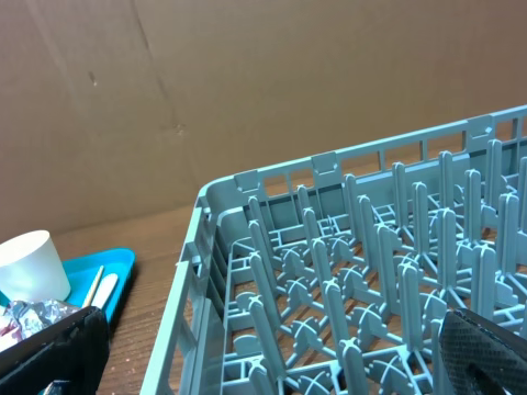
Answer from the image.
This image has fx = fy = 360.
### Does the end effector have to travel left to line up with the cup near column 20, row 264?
yes

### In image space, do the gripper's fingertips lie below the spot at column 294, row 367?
No.

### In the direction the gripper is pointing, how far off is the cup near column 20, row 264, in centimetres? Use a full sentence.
The forward offset of the cup near column 20, row 264 from the gripper's fingertips along the tool axis is 24.8 cm.

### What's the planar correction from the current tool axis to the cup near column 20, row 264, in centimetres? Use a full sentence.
In the end effector's frame, pointing the fingers straight at the cup near column 20, row 264 calls for a shift of 28.2 cm left and 15.9 cm down.

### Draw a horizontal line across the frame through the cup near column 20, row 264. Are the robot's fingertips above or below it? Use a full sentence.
In the frame, the robot's fingertips are below the cup near column 20, row 264.

